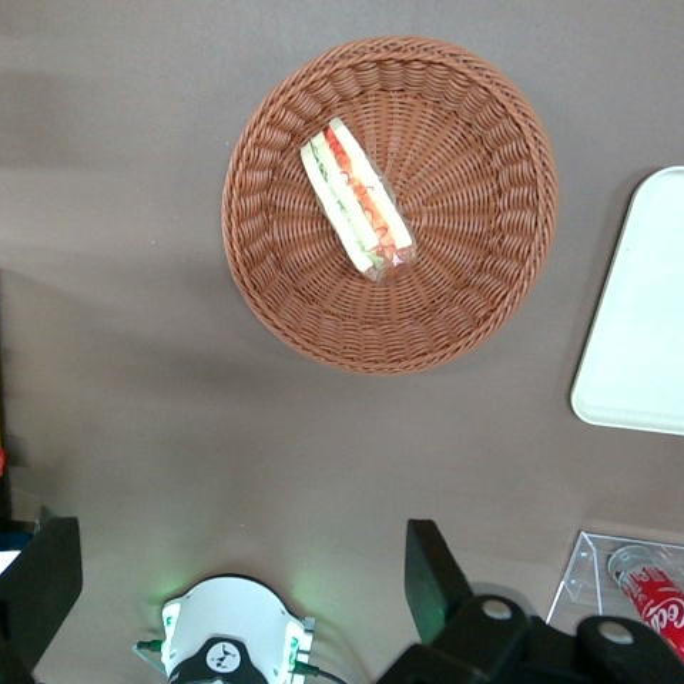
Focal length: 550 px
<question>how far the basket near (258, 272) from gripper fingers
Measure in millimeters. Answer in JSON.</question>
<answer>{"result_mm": 390}</answer>
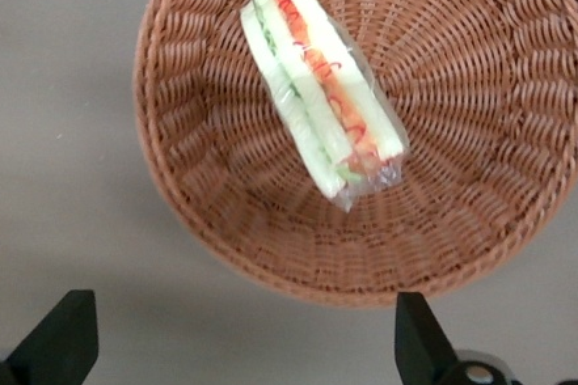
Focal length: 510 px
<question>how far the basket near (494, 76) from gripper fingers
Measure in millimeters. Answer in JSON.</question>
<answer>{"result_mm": 262}</answer>
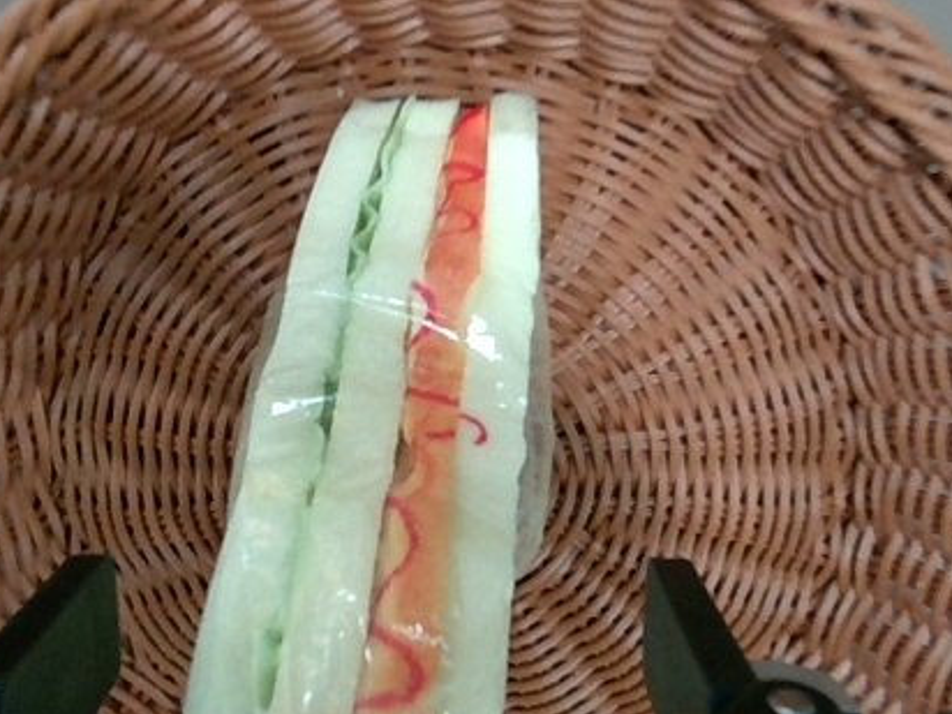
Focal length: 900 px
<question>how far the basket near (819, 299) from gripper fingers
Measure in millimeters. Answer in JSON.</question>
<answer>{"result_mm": 140}</answer>
